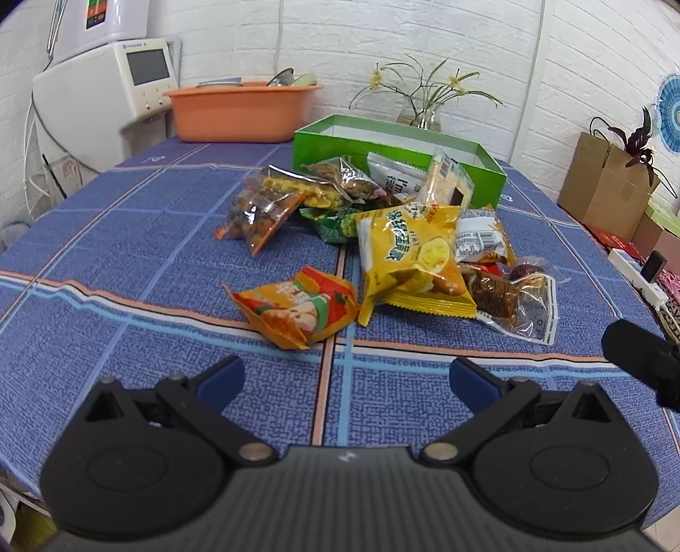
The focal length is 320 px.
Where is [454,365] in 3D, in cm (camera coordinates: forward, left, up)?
(12.5, -4.4, -3.5)

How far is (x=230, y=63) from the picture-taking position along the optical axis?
64.9cm

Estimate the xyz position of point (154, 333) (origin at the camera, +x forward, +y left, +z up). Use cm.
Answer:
(18.9, 13.7, -3.6)

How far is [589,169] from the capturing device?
2.146 ft

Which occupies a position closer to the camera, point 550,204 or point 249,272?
point 249,272

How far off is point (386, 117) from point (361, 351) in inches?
28.37

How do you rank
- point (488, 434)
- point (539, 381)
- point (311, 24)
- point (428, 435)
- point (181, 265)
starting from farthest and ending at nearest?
point (311, 24) → point (181, 265) → point (539, 381) → point (428, 435) → point (488, 434)

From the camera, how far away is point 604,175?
605mm

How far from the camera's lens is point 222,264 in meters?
0.256

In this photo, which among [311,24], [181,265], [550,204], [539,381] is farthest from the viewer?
[311,24]

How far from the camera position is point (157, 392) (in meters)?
0.076

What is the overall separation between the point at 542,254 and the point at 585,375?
19.3 centimetres

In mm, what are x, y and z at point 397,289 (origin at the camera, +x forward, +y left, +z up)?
(214, -32, -5)

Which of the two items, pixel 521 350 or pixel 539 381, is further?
pixel 521 350

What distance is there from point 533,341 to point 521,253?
15.5cm

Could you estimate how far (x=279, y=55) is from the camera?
2.109ft

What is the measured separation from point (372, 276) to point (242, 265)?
0.116 meters

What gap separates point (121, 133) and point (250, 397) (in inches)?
29.18

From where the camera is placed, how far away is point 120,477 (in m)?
0.040

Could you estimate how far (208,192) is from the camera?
1.201 ft

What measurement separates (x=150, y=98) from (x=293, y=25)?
0.396 metres

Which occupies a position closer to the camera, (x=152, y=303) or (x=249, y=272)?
(x=152, y=303)

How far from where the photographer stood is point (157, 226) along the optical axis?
294mm
